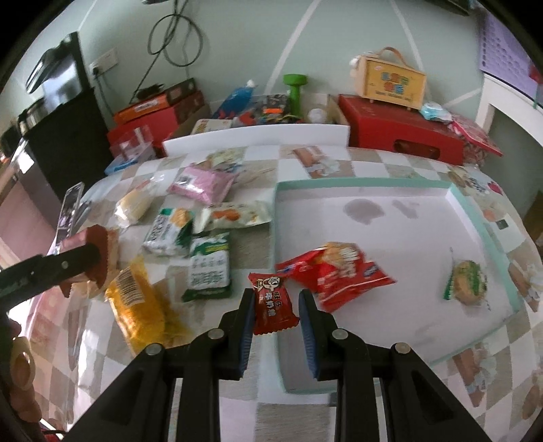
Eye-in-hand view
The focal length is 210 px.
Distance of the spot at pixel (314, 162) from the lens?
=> ~12.7 in
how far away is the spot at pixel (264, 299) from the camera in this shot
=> ~4.3 in
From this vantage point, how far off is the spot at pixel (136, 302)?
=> ~5.9 in
